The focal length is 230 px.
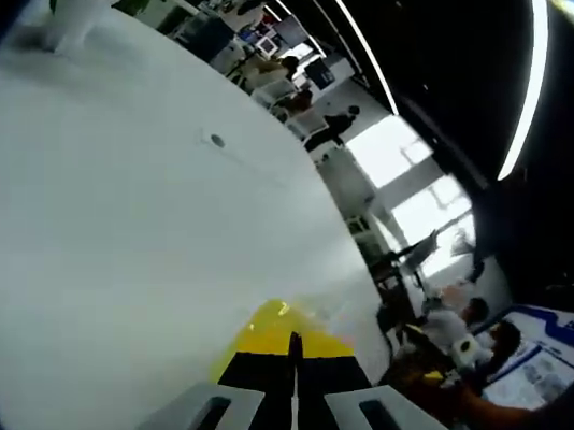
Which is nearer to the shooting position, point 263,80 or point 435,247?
point 435,247

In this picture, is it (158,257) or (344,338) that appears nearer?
(158,257)

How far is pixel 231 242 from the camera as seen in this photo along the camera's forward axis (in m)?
0.327

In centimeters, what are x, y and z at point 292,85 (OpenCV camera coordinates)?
(5.4, -147.4, 229.0)

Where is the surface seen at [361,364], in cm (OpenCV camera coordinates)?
(16.2, 33.1, 40.4)

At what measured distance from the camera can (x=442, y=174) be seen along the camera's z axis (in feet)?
12.585

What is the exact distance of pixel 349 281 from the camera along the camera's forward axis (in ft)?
2.064

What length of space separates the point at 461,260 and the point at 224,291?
429.3cm

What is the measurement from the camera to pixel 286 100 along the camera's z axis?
2.984 metres

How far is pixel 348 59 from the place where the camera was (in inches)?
185.83

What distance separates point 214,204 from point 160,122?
183mm

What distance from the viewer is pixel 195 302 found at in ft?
0.714

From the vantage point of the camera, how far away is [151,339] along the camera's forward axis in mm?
153

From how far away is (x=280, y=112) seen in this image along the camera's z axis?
2.844 meters

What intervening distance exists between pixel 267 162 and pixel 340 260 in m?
0.356

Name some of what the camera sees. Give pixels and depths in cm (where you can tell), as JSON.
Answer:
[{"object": "small round port", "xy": [217, 141], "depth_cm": 46.0}, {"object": "square yellow silicone block", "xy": [283, 327]}]

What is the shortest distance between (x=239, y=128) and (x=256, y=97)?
2.047 metres
